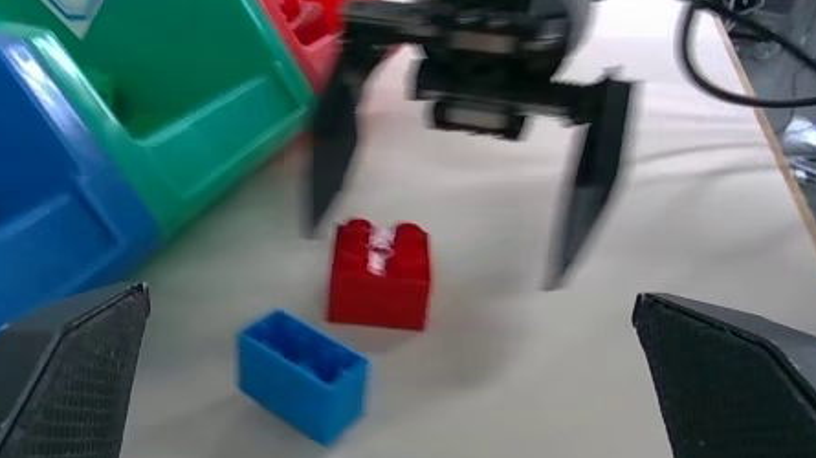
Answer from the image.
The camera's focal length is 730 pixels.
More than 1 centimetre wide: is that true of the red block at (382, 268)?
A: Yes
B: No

A: Yes

